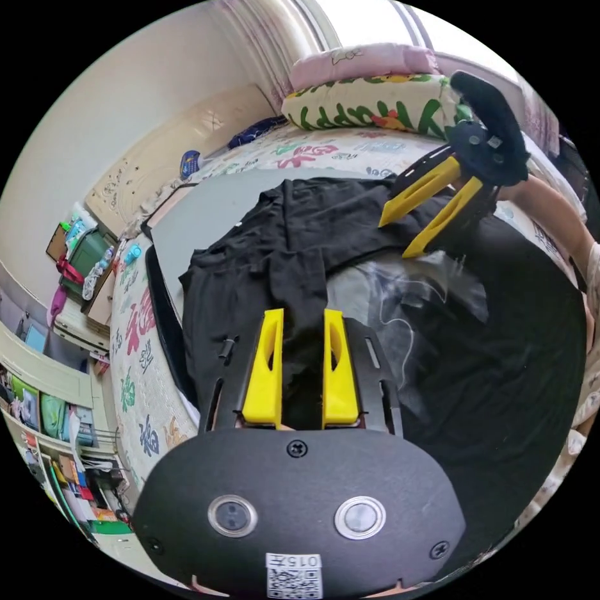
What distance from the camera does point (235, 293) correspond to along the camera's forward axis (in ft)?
1.037

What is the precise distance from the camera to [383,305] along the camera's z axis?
22.0cm

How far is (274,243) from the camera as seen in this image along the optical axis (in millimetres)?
357

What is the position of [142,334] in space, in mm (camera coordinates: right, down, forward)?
(-488, 102, 423)

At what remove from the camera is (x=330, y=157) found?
1.780 ft

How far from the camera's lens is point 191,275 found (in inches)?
14.69

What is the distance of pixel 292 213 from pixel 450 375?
41.2 centimetres

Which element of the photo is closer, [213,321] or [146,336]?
[213,321]

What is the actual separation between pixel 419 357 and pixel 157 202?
6.831ft

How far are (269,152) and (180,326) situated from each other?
3.442 feet

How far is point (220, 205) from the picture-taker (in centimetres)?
60.1

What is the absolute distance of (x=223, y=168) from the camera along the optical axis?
3.321 feet

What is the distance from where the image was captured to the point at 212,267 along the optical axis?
379 mm

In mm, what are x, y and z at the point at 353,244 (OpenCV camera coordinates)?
(84, -88, 272)

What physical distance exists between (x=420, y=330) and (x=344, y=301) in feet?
0.348

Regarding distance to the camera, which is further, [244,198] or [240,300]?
[244,198]

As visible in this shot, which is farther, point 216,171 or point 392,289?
point 216,171

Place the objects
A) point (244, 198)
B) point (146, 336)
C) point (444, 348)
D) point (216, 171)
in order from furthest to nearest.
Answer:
point (216, 171) > point (244, 198) > point (146, 336) > point (444, 348)

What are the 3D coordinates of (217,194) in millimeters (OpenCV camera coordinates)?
(-379, -488, 698)

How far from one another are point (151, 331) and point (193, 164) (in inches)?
79.57

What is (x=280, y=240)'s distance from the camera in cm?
35.5

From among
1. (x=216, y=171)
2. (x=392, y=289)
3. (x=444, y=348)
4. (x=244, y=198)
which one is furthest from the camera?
(x=216, y=171)

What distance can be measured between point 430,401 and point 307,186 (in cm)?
52.0
